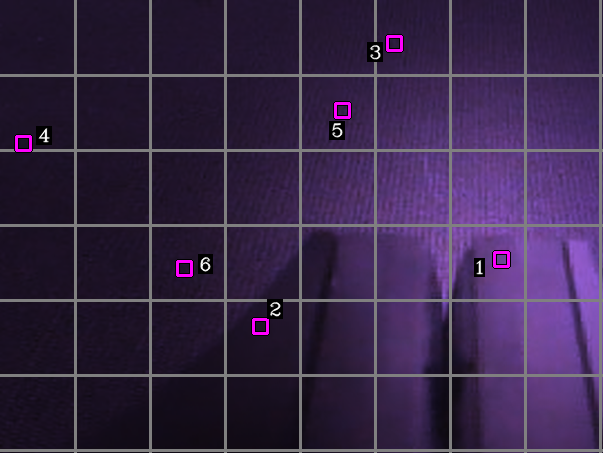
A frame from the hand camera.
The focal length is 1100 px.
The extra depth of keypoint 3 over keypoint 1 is 0.407 meters.
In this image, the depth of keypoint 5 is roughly 0.450 meters.
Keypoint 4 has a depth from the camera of 0.404 meters.
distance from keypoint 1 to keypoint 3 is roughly 0.417 meters
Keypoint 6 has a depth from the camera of 0.350 meters.
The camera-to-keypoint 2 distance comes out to 0.097 meters.
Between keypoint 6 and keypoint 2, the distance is 0.255 meters.
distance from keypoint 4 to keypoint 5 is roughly 0.124 meters
